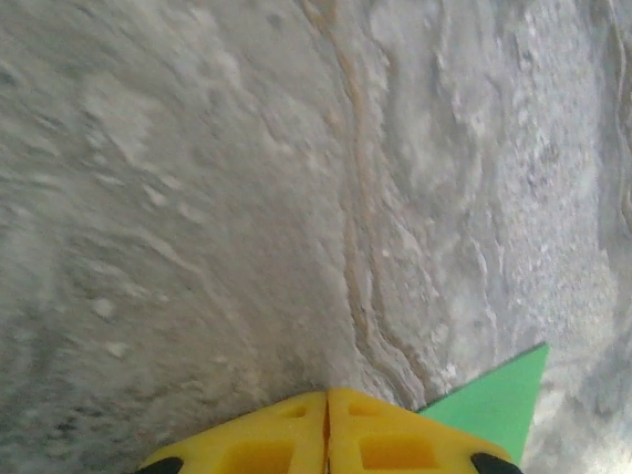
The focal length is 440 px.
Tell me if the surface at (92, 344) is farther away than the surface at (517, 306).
no
